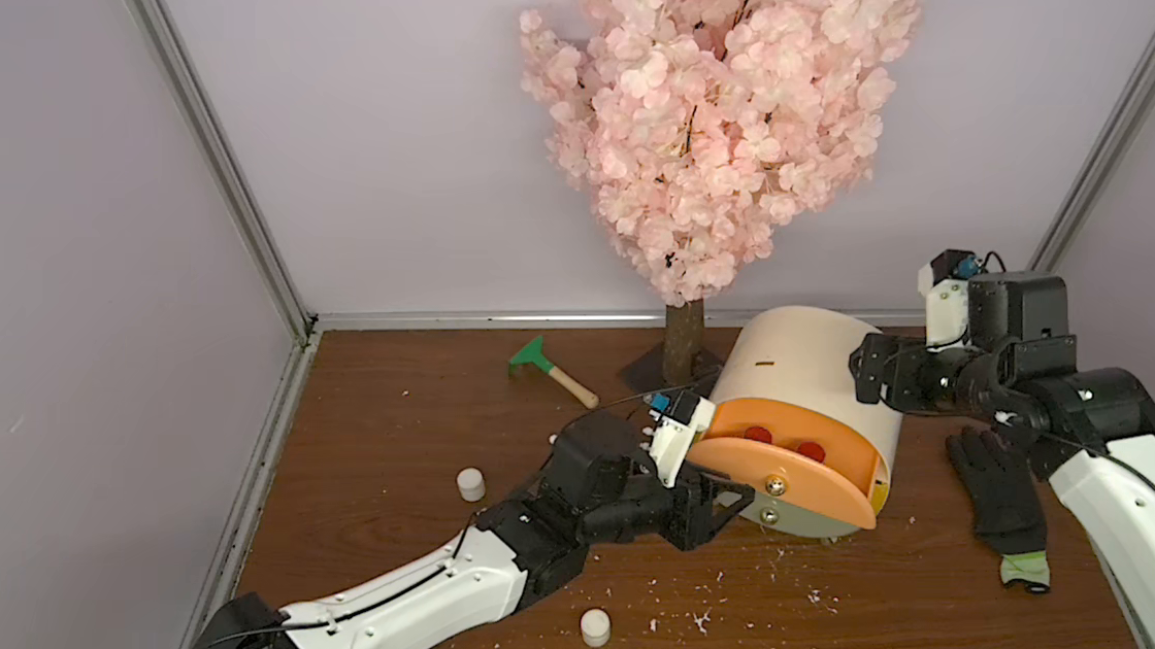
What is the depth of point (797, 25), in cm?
64.1
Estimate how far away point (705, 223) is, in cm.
74.8
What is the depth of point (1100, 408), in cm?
49.8
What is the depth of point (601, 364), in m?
1.15
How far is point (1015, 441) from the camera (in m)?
0.53
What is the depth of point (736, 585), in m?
0.94
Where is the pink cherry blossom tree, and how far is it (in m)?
(706, 93), 0.665 m
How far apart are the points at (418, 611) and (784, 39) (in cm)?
54.9
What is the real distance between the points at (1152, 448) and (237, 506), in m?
1.07
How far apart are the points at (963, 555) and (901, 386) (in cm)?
40.6
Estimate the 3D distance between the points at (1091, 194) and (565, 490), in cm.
89.1
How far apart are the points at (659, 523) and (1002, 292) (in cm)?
34.6
